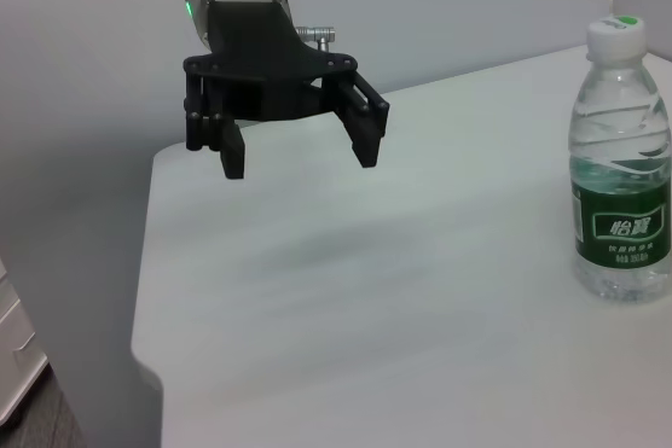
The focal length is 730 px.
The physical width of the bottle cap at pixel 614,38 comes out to 30 mm.
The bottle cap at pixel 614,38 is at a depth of 407 mm.
